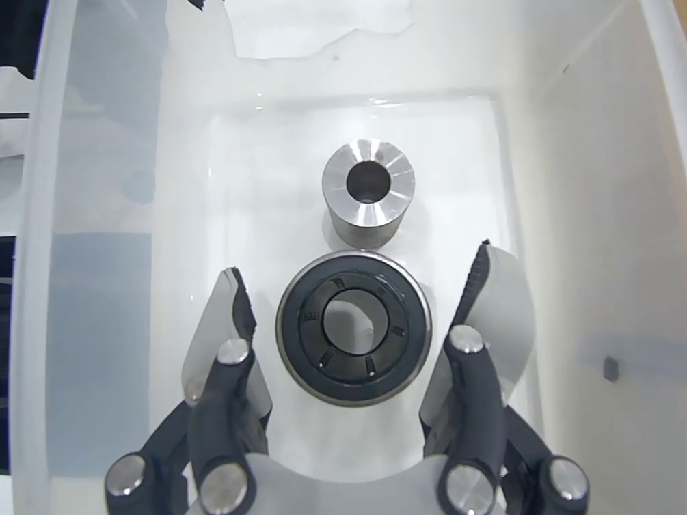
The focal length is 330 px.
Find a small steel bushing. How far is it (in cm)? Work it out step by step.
Position in the image: (367, 192)
Edge pixels: (324, 171), (404, 212)
Size in pixels = √((404 - 324)² + (212 - 171)²) = 90 px
True size ≈ 3.7 cm
Depth = focal length · true size / size in pixels = 330 · 3.7 / 90 = 13.6 cm
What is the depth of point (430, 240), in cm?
18.1
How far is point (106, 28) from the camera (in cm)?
11.1
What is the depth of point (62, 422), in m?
0.089
